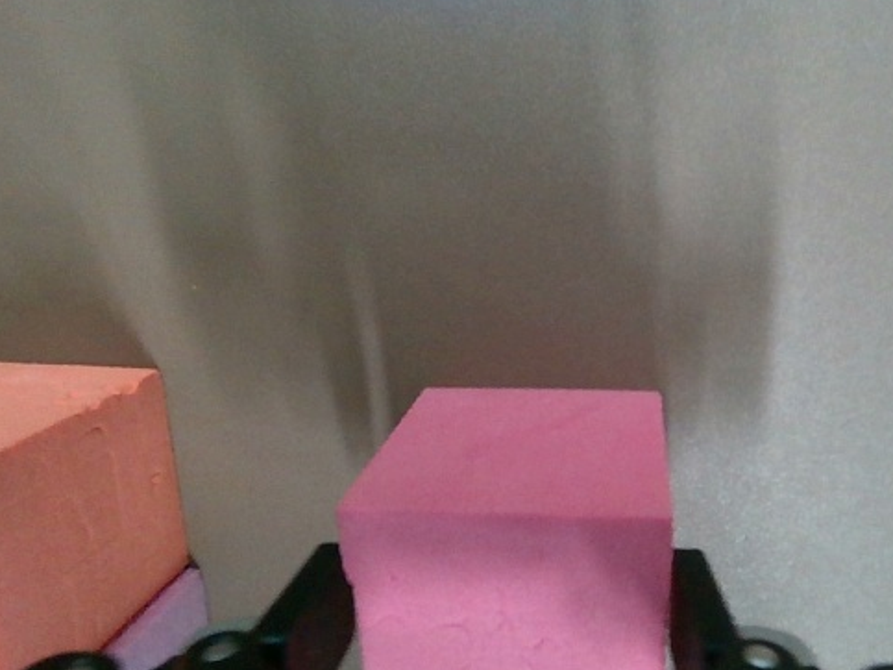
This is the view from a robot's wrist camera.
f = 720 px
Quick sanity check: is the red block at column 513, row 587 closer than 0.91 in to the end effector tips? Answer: Nope
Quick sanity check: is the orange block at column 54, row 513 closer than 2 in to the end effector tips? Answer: Nope
